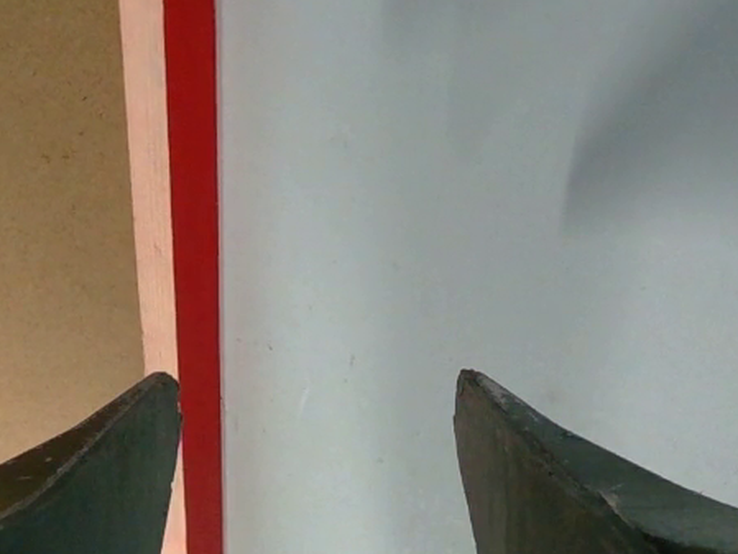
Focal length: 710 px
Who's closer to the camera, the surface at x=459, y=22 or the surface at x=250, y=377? The nearer one is the surface at x=459, y=22.
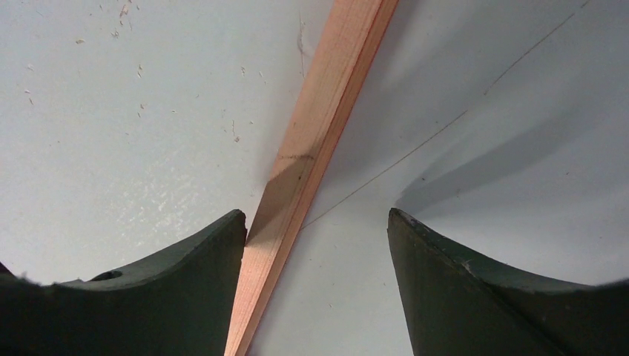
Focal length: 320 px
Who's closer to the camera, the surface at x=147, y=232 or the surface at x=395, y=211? The nearer one is the surface at x=395, y=211.
